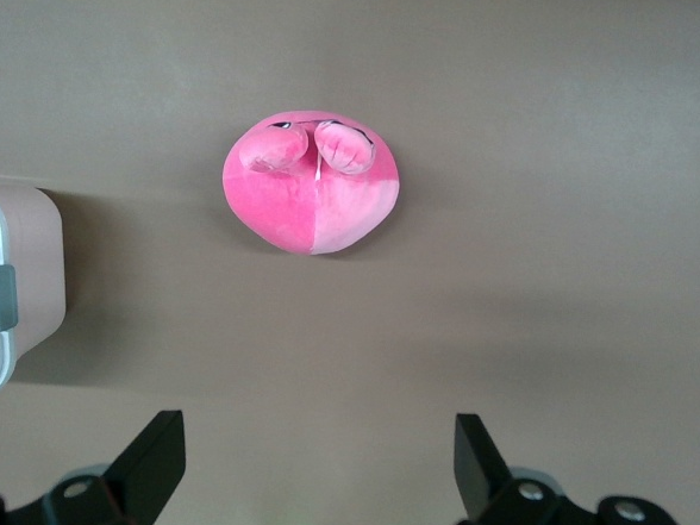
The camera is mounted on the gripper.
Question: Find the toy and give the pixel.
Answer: column 310, row 183

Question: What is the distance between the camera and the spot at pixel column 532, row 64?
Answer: The camera is separated from the spot at pixel column 532, row 64 by 0.538m.

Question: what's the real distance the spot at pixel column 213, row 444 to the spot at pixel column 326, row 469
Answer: In the real scene, the spot at pixel column 213, row 444 and the spot at pixel column 326, row 469 are separated by 0.161m, point to point.

